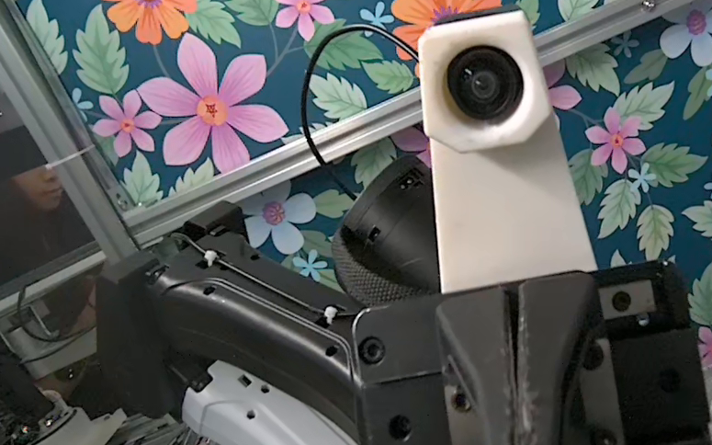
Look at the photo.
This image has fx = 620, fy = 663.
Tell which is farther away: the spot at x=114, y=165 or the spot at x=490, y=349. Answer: the spot at x=114, y=165
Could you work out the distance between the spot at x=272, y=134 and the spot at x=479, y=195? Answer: roughly 52.8 cm
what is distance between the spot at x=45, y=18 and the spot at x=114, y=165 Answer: roughly 14.2 cm
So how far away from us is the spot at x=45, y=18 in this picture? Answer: roughly 69.7 cm
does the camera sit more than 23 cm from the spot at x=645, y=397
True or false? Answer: false
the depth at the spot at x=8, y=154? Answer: roughly 83.8 cm
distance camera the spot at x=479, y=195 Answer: roughly 19.1 cm
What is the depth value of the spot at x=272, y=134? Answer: roughly 70.0 cm
